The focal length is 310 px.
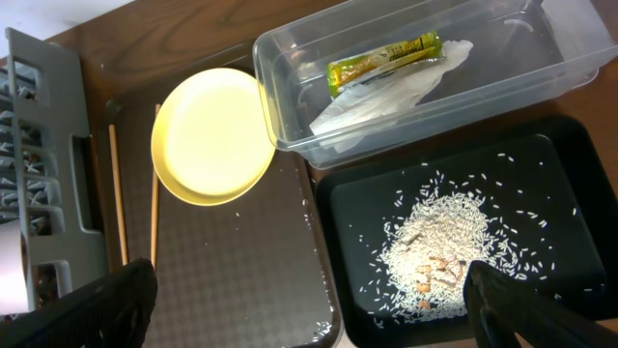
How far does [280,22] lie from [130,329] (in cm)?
43.1

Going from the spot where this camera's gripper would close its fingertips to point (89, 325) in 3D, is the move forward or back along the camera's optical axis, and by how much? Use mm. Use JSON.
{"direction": "back", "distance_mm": 24}

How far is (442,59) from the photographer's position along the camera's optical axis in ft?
1.139

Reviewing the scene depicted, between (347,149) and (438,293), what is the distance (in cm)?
18.3

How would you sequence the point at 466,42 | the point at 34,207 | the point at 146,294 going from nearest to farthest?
the point at 146,294 < the point at 466,42 < the point at 34,207

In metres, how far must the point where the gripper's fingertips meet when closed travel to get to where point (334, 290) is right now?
0.278

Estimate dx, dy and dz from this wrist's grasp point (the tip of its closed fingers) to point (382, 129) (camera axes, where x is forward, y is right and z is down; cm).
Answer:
(19.0, 7.0, -7.4)

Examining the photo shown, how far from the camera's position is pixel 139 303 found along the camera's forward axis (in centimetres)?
9.0

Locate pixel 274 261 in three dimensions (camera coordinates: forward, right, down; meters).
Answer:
(0.383, -0.039, 0.109)

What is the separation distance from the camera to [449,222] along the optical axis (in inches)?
13.47

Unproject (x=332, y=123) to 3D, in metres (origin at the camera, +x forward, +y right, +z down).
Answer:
(0.357, 0.030, -0.056)

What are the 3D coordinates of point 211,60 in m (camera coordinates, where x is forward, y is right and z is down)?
(0.453, -0.137, -0.162)

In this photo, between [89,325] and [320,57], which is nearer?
[89,325]

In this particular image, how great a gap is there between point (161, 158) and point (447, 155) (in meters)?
0.374

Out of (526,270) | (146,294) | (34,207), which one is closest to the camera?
(146,294)

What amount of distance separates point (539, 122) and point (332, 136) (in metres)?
0.231

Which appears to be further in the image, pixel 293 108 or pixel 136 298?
pixel 293 108

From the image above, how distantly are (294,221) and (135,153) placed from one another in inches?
10.42

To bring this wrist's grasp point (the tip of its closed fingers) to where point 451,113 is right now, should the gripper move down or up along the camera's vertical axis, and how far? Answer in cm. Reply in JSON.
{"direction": "up", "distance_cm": 9.0}

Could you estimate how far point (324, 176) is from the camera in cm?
37.6

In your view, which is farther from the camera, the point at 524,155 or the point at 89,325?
the point at 524,155

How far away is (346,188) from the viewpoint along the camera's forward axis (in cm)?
37.7

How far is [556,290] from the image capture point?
30.8cm

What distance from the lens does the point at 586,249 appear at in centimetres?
30.8

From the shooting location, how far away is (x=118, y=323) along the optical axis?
0.080 meters

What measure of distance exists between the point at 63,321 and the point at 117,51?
1.820ft

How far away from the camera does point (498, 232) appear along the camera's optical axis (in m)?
0.329
